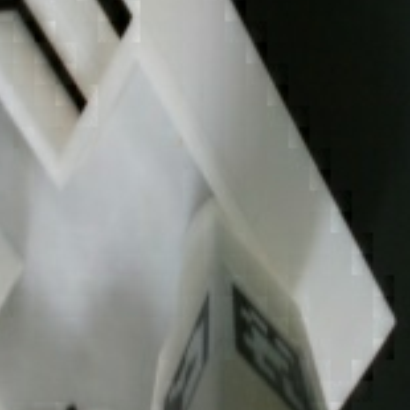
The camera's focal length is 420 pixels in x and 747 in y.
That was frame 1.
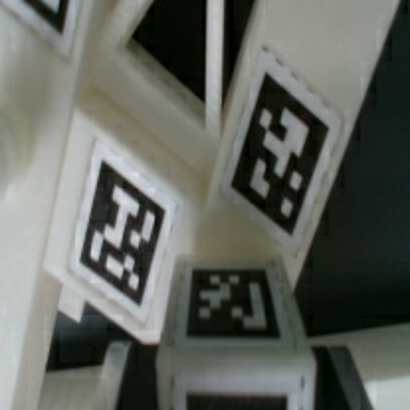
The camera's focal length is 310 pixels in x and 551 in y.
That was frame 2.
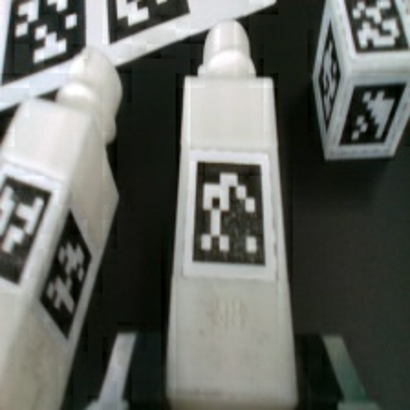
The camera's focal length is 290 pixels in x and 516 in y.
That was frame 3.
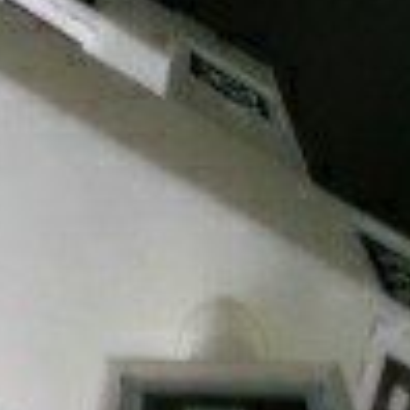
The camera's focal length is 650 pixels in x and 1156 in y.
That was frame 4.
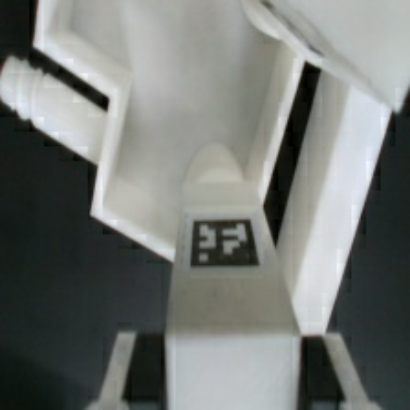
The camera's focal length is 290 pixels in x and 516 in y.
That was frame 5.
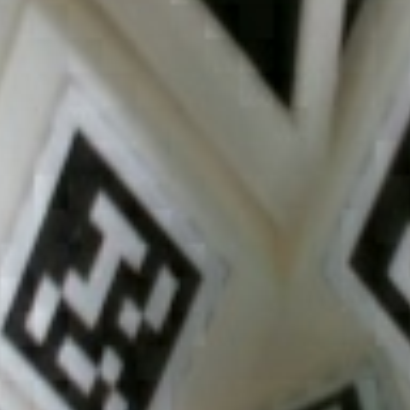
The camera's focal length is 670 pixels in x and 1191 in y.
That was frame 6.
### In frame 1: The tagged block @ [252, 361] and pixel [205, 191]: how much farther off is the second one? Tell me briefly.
7.8 cm farther.

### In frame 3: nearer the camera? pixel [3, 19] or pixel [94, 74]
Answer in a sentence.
Pixel [94, 74] is closest.

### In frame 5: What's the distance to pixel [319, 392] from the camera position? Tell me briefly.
About 7.0 cm.

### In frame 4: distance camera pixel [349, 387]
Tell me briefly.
10.2 cm.

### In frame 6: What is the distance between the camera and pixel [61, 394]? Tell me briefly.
9.2 cm, roughly.

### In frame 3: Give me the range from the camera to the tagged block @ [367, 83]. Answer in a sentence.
It's 11.2 cm away.

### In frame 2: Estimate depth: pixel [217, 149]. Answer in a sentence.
The depth is 9.4 cm.

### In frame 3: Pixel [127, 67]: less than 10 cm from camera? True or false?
false

